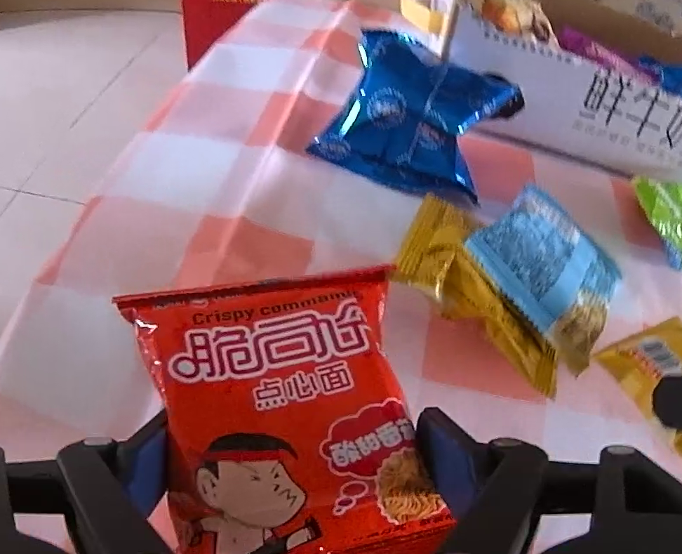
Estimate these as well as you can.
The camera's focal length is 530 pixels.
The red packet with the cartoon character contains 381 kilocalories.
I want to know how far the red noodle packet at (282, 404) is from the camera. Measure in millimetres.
125
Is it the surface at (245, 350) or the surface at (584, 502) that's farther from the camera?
surface at (245, 350)
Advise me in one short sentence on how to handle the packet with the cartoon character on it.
Grip it gently by its sides so the contents don't get crushed and the packet doesn't burst.
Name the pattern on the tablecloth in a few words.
Pink and white checks
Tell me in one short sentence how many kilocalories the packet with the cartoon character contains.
It contains 381 kilocalories.
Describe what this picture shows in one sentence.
A black gripper is positioned around a red snack packet on a checked tablecloth, with other colourful wrapped snacks and a white box nearby.
